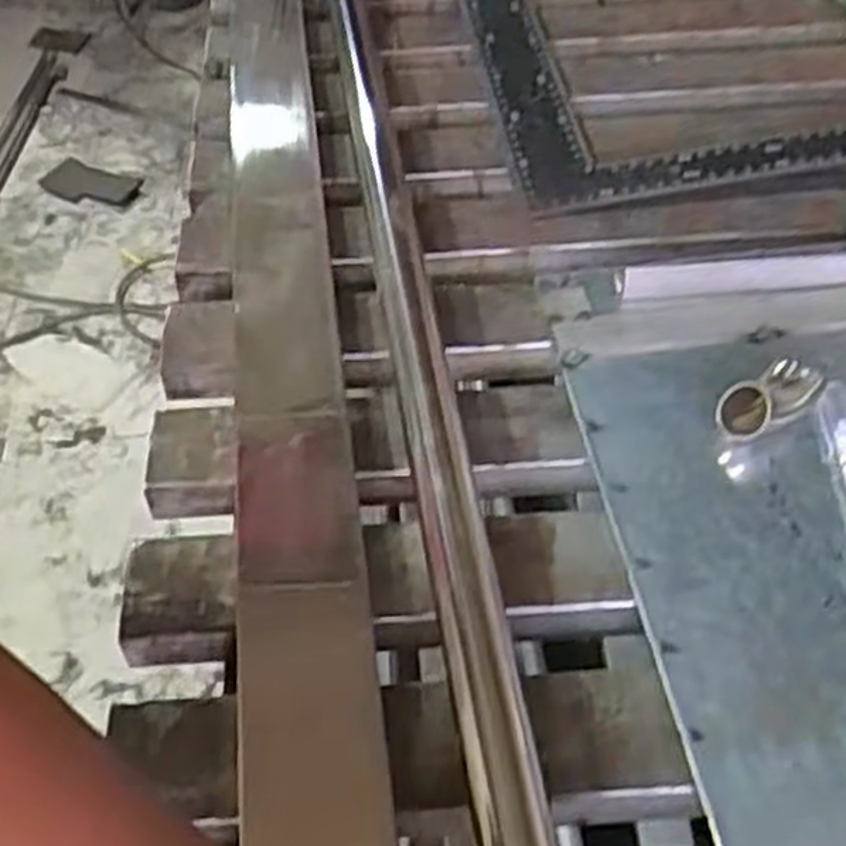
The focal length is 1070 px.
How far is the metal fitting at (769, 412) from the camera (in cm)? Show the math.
Endpoints: (814, 367), (728, 479)
Physical size ~ 6.1 cm
Apparent size = sqrt((814 - 728)**2 + (479 - 367)**2) = 141 px
Depth = focal length * physical size / apparent size = 1070 * 6.1 / 141 = 46.3 cm
